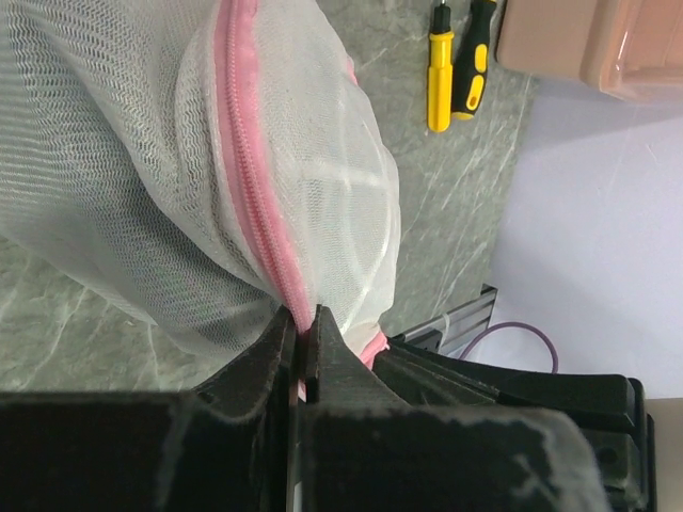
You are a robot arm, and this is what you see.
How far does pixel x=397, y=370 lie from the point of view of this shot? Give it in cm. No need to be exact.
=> 22 centimeters or so.
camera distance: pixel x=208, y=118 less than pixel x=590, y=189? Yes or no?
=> yes
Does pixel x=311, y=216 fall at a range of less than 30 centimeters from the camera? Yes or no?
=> yes
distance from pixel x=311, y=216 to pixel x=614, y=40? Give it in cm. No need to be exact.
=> That's roughly 38 centimeters.
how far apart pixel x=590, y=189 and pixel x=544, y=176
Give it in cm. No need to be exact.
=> Roughly 6 centimeters.
